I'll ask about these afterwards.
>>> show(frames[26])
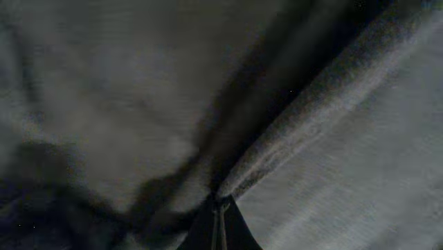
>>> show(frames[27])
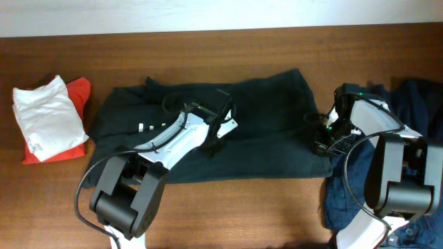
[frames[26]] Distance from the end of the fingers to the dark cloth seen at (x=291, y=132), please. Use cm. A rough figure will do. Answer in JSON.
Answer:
{"result_cm": 4}
